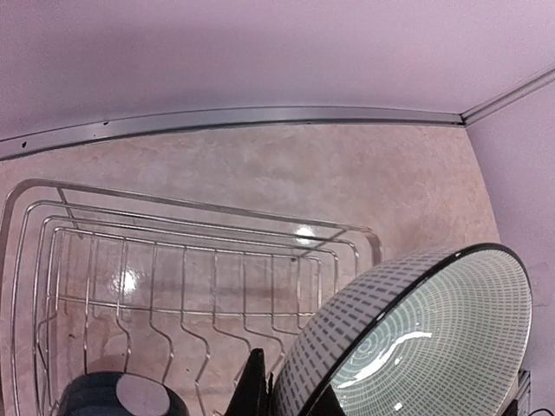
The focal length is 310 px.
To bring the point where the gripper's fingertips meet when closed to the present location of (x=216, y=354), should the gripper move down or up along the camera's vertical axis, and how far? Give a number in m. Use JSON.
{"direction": "down", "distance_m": 0.099}

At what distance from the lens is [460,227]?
519 millimetres

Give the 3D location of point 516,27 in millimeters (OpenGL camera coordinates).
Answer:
(328, 250, -278)

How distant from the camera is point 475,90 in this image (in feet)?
1.677

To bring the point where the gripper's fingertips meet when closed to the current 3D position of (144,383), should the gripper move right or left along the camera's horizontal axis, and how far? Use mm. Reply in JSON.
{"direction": "left", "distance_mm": 98}

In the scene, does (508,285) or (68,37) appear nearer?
(508,285)

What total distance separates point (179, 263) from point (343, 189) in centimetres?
23.5

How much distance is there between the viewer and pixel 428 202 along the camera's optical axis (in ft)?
1.603

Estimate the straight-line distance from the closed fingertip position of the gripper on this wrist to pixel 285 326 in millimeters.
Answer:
247

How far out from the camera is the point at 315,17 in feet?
0.782

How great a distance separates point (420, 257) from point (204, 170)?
0.945 ft

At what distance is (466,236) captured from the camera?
1.716ft

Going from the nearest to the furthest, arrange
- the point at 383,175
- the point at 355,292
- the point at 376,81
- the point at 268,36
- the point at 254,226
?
the point at 355,292 < the point at 268,36 < the point at 254,226 < the point at 376,81 < the point at 383,175

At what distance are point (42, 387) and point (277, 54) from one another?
1.355ft

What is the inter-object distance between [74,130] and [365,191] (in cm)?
38.7

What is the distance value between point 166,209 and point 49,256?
13.4cm

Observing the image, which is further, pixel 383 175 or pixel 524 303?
pixel 383 175

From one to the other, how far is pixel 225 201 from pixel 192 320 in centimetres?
13.3

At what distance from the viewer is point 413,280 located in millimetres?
67

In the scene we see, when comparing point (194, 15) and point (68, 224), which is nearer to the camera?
point (194, 15)

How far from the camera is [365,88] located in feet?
1.361

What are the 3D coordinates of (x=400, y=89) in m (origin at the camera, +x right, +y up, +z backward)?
(0.197, 0.192, -0.444)

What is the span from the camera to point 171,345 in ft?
0.893

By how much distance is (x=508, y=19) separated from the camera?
261 millimetres

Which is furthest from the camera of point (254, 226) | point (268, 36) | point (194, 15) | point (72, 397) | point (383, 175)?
point (383, 175)

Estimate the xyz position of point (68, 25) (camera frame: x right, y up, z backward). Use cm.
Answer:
(-15.1, 13.2, -15.6)

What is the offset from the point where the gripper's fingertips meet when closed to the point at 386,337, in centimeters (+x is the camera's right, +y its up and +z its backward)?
(4.8, -0.8, -3.1)
